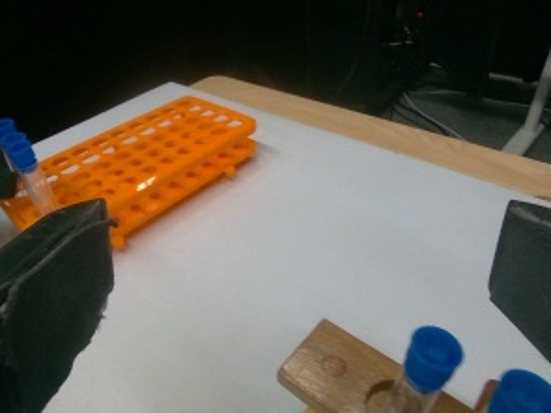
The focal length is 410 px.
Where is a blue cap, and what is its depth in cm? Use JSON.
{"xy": [434, 357], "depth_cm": 12.8}
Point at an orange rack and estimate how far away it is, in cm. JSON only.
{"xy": [142, 165], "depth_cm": 38.2}
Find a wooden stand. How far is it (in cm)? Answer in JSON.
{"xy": [337, 374], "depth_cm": 16.7}
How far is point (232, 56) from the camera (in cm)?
169.4
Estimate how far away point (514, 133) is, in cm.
162.0
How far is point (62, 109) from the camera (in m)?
1.178
